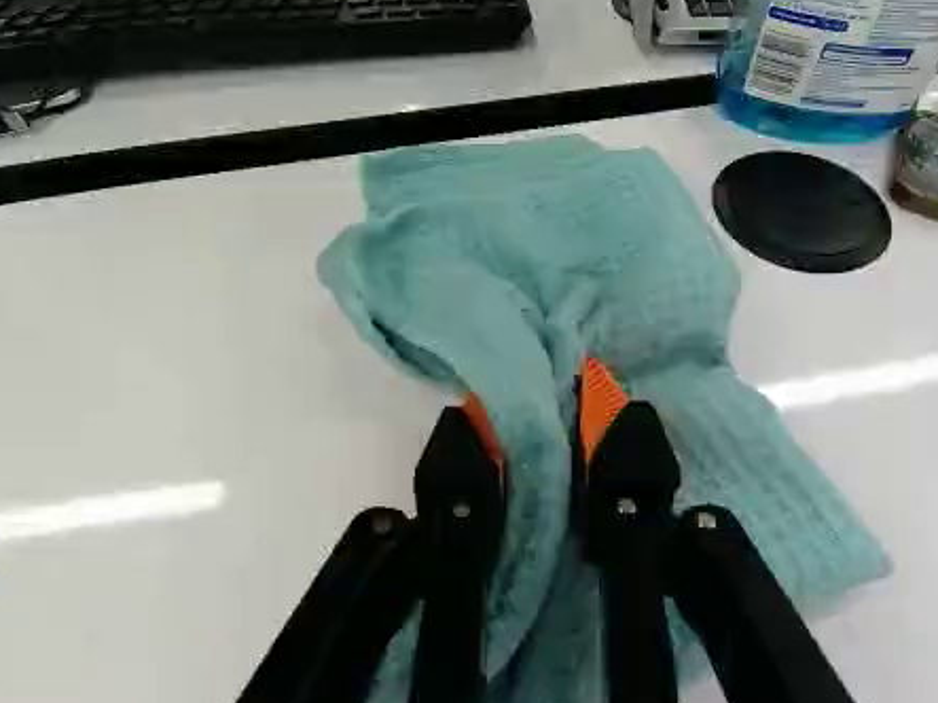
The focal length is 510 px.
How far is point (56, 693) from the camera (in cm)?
15.1
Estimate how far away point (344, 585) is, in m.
0.11
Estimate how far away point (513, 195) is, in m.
0.25
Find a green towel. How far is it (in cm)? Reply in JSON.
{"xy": [500, 263], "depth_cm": 23.1}
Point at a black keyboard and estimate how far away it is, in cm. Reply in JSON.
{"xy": [62, 30], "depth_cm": 31.1}
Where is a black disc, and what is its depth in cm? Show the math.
Position in the image: (790, 206)
Endpoints: (716, 212), (886, 212)
Span in pixels = 886 - 716 = 170 px
True span ≈ 8.8 cm
Distance from the camera = focal length · true span / span in pixels = 510 · 8.8 / 170 = 26.4 cm
